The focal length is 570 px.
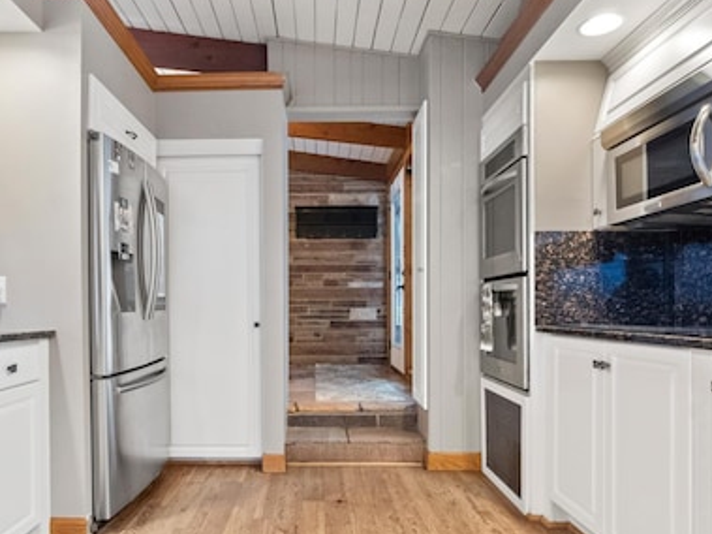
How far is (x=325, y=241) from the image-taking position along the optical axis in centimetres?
726

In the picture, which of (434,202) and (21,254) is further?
(434,202)

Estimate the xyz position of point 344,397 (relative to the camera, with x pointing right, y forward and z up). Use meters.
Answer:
(-0.10, 4.43, -1.03)

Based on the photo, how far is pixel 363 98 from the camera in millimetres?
3899

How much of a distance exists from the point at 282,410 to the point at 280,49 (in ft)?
7.77

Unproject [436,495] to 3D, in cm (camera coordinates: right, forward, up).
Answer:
(41, 297, -120)

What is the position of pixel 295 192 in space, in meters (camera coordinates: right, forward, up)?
(-0.79, 7.29, 0.93)

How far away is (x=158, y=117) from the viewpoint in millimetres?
3472

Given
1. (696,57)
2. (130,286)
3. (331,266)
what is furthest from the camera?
(331,266)

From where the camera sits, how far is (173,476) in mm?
3177

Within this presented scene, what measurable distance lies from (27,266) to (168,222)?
1.16 meters

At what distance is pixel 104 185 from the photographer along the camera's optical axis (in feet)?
7.92

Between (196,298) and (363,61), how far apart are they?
6.27 ft

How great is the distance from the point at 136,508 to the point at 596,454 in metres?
2.08

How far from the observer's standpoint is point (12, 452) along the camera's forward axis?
195 cm

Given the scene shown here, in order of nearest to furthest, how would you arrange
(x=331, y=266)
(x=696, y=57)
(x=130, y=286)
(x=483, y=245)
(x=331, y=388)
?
(x=696, y=57), (x=130, y=286), (x=483, y=245), (x=331, y=388), (x=331, y=266)

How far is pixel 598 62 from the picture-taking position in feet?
9.22

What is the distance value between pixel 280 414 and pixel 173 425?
2.17 feet

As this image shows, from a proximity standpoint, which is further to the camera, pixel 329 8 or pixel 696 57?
pixel 329 8

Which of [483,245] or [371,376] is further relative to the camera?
[371,376]

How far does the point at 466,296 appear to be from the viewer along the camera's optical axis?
3.51m

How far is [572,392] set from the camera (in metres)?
2.41

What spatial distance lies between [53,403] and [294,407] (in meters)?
1.99
